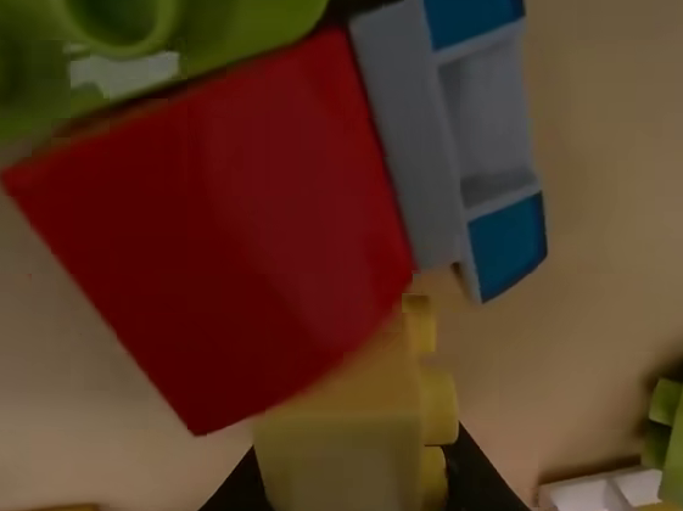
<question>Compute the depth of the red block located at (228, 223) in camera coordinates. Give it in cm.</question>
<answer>4.8 centimeters.</answer>
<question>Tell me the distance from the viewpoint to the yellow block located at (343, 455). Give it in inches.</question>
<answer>2.3 inches.</answer>
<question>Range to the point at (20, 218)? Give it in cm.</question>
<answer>7.0 centimeters.</answer>
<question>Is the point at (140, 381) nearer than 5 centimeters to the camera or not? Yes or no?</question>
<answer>No.</answer>
